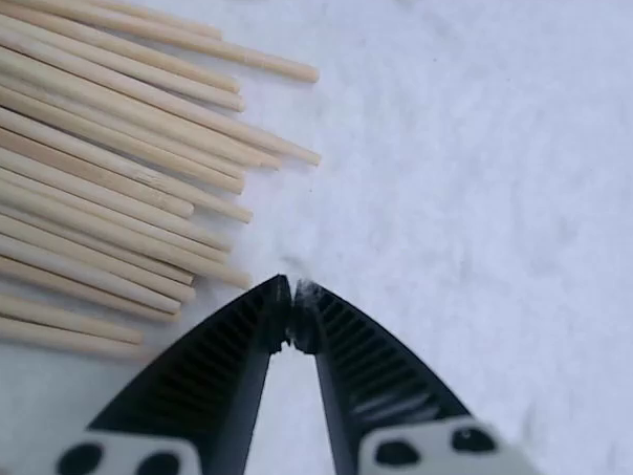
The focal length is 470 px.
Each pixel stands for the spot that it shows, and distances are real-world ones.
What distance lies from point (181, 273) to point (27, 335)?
49 mm

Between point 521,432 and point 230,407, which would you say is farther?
point 521,432

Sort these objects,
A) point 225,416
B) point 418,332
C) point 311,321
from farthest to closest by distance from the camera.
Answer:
point 418,332
point 311,321
point 225,416

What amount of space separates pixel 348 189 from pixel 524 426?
4.46 inches

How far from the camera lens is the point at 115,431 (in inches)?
3.28

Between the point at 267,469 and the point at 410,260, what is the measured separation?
0.089 metres

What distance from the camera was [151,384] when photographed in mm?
96

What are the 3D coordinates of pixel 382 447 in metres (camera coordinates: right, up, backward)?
(0.011, -0.035, -0.079)

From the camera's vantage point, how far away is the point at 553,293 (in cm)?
19.3

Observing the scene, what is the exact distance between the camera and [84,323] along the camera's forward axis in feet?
0.497

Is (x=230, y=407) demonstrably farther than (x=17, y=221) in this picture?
No

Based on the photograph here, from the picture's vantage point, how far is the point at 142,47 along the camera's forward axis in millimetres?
168

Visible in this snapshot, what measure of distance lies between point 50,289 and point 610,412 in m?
0.214

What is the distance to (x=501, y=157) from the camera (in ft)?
0.652

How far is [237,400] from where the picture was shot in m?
0.093

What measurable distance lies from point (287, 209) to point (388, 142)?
0.164 ft

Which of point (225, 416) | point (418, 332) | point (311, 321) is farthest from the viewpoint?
point (418, 332)

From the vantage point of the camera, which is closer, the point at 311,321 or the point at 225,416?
the point at 225,416

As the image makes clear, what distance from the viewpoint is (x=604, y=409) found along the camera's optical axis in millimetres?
189

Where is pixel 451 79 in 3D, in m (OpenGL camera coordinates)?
(0.057, 0.067, -0.199)

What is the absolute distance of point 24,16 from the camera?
0.527 ft

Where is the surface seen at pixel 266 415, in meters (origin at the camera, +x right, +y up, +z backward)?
(-0.017, -0.061, -0.162)

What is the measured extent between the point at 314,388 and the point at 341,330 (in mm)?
62
